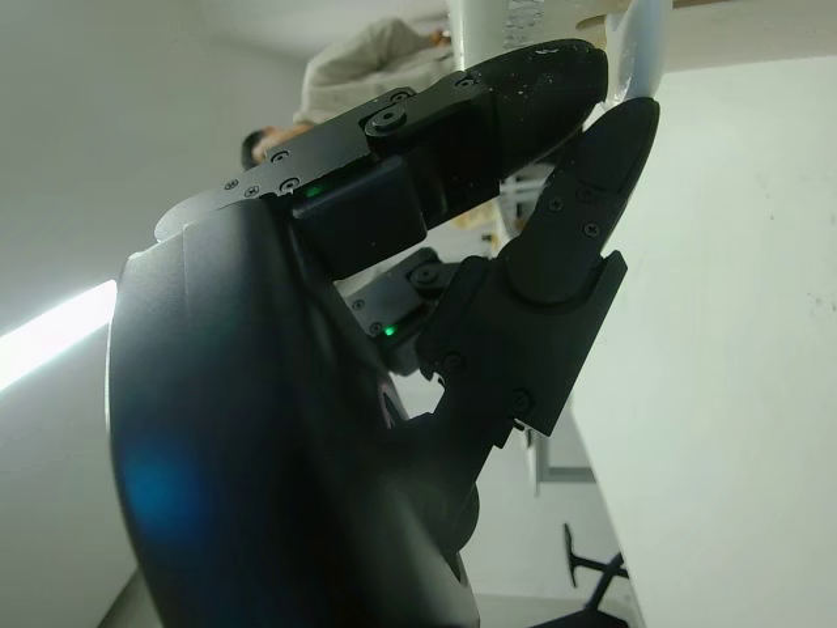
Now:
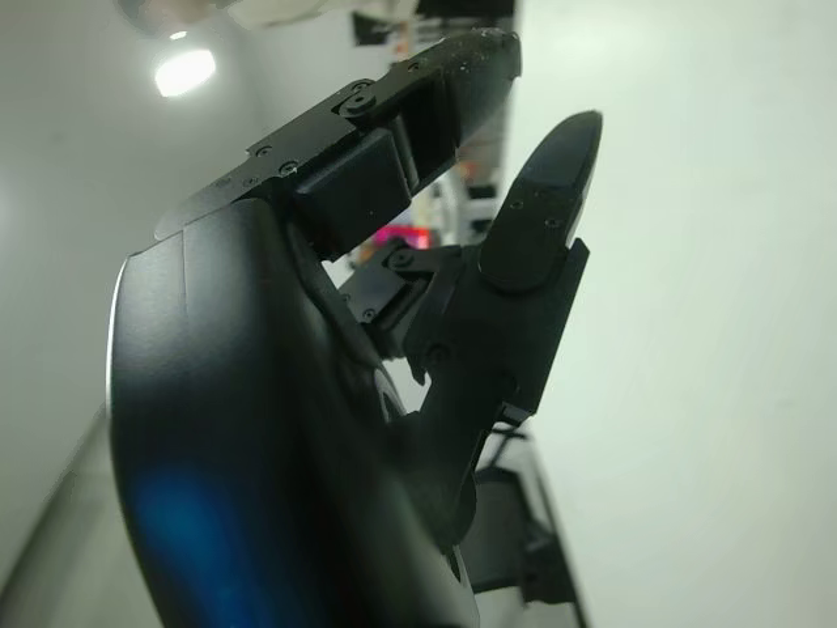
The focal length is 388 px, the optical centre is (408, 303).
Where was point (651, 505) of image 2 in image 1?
out of view
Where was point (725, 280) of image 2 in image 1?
[823, 405]
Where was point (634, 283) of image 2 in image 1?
[727, 400]
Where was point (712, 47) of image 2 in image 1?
[767, 174]
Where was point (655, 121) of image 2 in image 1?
[722, 237]
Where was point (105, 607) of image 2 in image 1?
out of view
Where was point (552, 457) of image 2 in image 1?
[656, 600]
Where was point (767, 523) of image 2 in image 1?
out of view
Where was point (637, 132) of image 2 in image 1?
[705, 247]
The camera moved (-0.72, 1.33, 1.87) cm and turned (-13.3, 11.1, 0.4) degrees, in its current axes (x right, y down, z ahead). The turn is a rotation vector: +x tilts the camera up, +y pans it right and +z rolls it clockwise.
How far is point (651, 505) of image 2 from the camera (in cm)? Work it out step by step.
Match in image 1: out of view, so can't triangulate
Estimated depth ≈ 30.8 cm
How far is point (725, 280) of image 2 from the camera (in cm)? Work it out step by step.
Match in image 1: (823, 405)
Lens distortion: too large to triangulate
Estimated depth ≈ 21.5 cm
